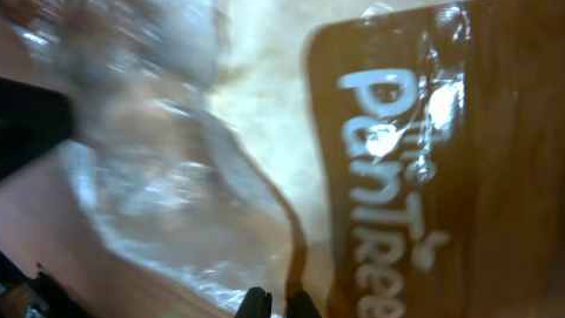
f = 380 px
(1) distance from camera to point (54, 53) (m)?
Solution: 0.207 meters
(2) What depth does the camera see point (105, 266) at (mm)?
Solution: 294 millimeters
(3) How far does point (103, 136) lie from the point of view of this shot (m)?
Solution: 0.188 meters
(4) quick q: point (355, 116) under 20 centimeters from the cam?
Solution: Yep
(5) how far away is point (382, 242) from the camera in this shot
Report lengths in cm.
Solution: 11.6 centimeters
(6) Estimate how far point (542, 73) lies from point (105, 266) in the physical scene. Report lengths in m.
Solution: 0.305 meters
